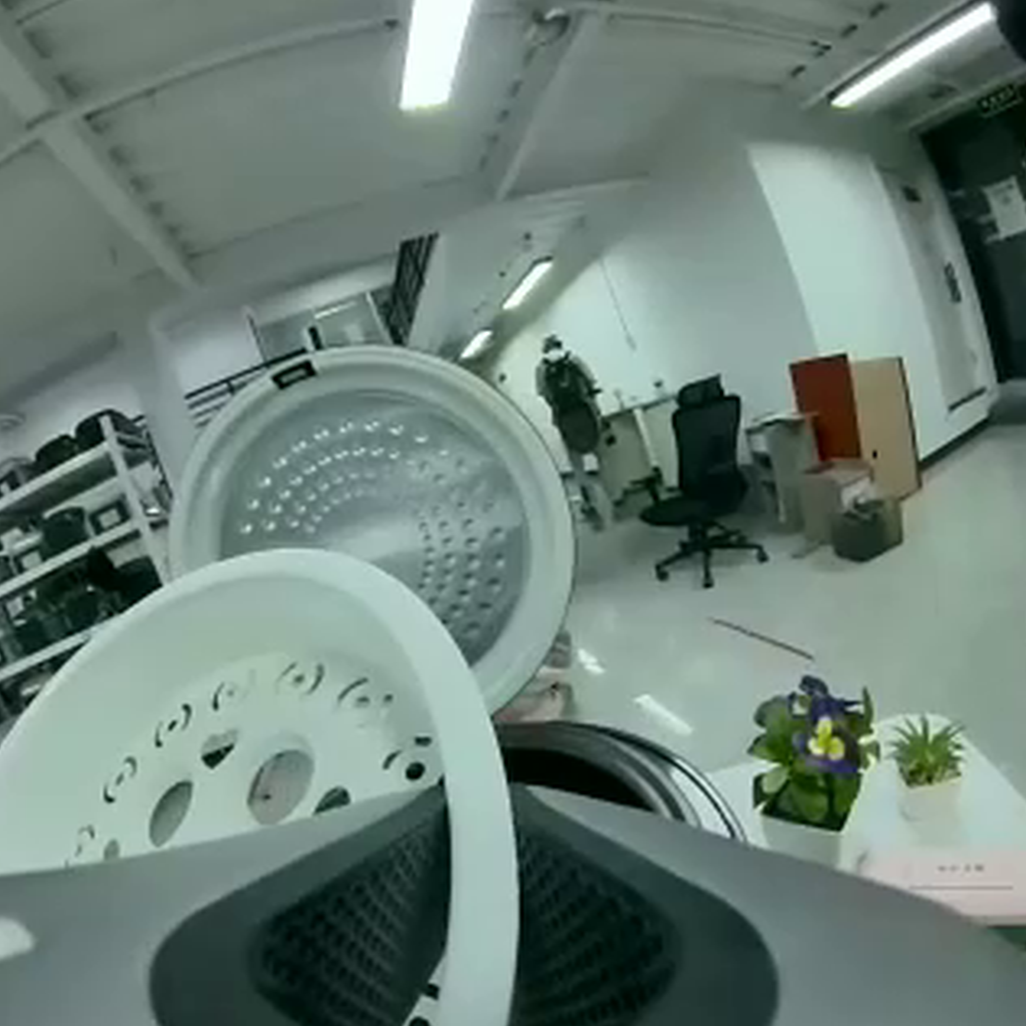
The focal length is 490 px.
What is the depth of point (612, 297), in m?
4.029
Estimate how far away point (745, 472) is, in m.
2.923
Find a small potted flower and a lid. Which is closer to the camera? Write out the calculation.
Small potted flower: at (813, 741), depth ≈ 28.1 cm
Lid: at (387, 459), depth ≈ 31.3 cm
Comparison: 28.1 < 31.3
Closer: small potted flower
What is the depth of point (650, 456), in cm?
416.6
